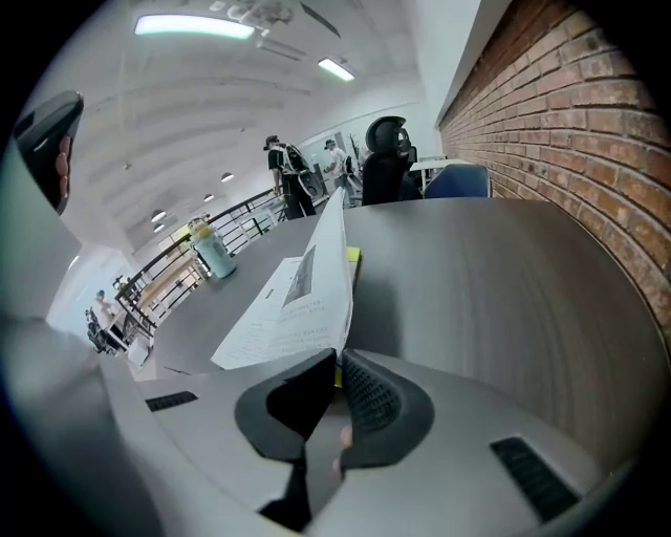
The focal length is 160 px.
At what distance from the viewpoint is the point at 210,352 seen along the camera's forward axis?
0.691 ft

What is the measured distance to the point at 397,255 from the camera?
10.92 inches

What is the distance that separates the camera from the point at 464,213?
1.100 feet

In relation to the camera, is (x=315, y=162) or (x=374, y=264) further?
(x=315, y=162)

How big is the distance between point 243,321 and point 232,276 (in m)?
0.287

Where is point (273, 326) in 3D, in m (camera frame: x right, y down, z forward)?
(-0.097, 0.079, 0.212)

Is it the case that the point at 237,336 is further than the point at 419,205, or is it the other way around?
the point at 419,205

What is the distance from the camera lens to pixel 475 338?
128 mm

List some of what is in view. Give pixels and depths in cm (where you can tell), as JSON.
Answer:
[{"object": "pale green bottle", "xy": [213, 253], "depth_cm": 41.8}, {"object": "brick wall", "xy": [587, 114]}, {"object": "book", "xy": [299, 299]}, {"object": "dark tabletop", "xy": [502, 261]}]

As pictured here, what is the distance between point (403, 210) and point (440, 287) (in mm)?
334

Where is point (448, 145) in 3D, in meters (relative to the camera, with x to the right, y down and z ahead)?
(1.962, -2.313, 2.114)

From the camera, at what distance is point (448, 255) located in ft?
0.785

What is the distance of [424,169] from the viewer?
1276 millimetres

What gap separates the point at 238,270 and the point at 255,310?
0.295m

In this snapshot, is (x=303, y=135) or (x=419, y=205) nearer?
(x=419, y=205)

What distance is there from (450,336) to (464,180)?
3.200 ft

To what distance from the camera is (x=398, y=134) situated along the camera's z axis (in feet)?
2.043

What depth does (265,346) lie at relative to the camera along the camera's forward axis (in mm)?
185
